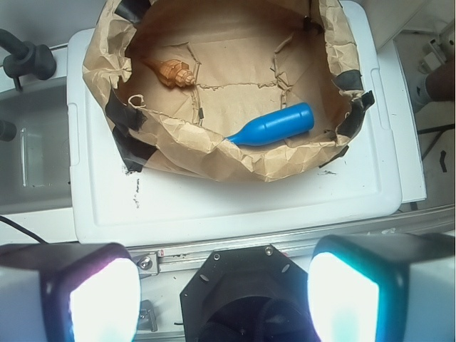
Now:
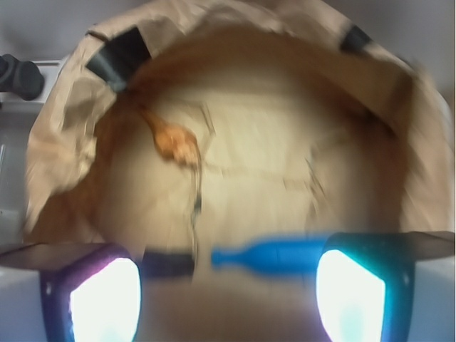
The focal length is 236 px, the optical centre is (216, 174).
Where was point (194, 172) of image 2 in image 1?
[192, 91]
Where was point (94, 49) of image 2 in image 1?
[118, 1]
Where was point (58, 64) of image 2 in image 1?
[67, 46]
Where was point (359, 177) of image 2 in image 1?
[310, 70]
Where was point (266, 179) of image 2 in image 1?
[245, 86]
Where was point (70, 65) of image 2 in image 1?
[104, 13]
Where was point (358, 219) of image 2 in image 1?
[316, 99]
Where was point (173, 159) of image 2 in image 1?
[175, 85]
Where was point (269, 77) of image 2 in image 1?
[230, 15]
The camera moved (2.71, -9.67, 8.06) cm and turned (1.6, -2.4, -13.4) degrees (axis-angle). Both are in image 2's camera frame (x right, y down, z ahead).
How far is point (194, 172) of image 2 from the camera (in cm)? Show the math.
Match in image 1: (192, 91)
Lens distortion: small
With the camera's turn undone = (192, 91) rotated by (-1.6, 2.4, 13.4) degrees = (221, 96)
Disparity in y = 96 - 172 = -76 px
Pixels from centre = 96 - 174 = -78 px
Depth = (focal length × move down - pixels from centre × move ahead) / disparity = (236 × (-9.67) - (-78) × 8.06) / (-76) = (-2282.12 - (-628.68)) / (-76) = -1653.44 / (-76) = 21.8 cm
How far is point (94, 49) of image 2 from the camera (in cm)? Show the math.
Match in image 1: (118, 1)
Lens distortion: too large to triangulate
Depth ≈ 13.0 cm
